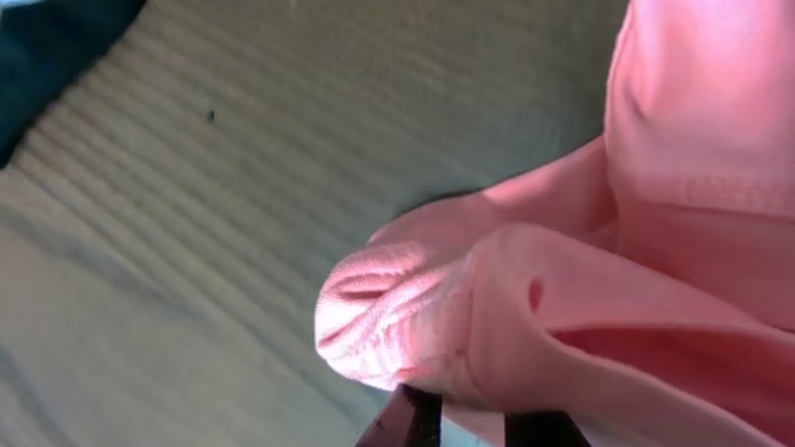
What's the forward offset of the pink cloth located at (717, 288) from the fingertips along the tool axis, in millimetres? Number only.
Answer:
6
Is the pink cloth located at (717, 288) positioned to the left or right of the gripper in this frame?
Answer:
right
